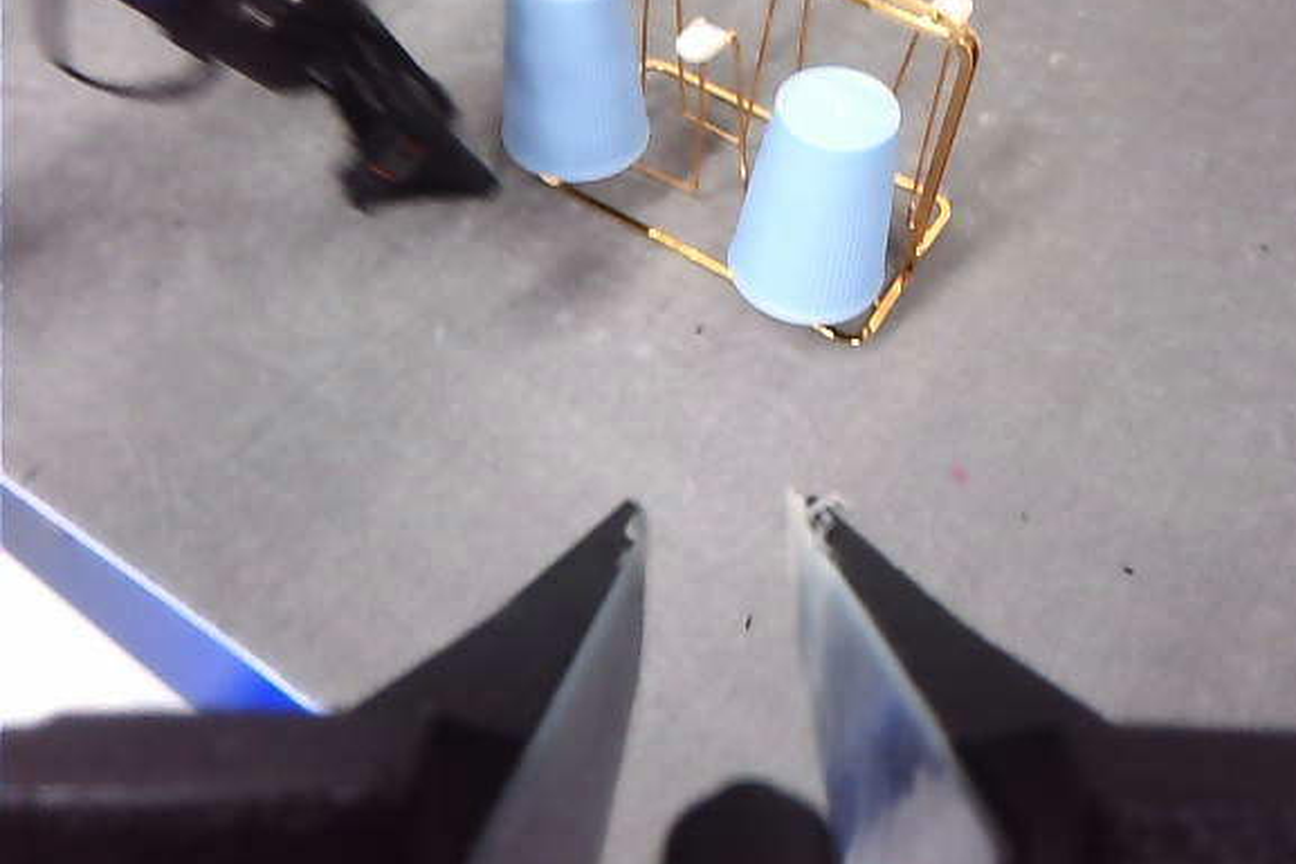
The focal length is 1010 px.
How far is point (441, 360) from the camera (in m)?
0.530
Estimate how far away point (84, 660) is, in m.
0.436
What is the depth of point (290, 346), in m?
0.528
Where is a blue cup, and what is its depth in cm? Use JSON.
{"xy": [576, 120], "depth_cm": 49.4}
